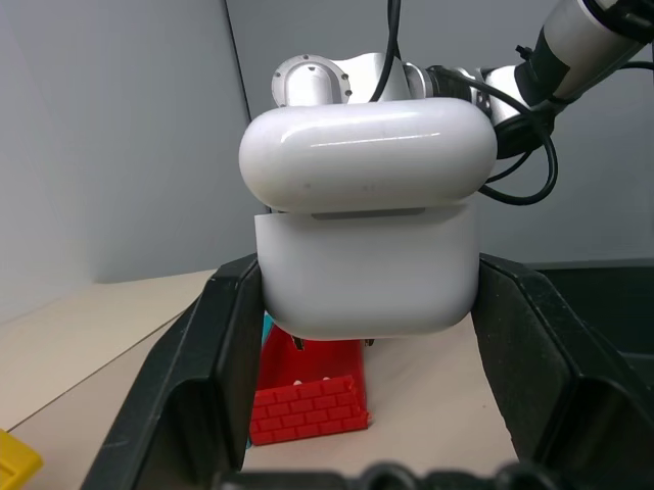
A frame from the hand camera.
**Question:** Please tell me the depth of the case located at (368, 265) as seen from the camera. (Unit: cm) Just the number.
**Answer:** 8.6

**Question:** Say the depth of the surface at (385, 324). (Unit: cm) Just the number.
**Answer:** 8.8

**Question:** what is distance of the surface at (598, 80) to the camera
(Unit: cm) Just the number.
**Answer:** 29.9

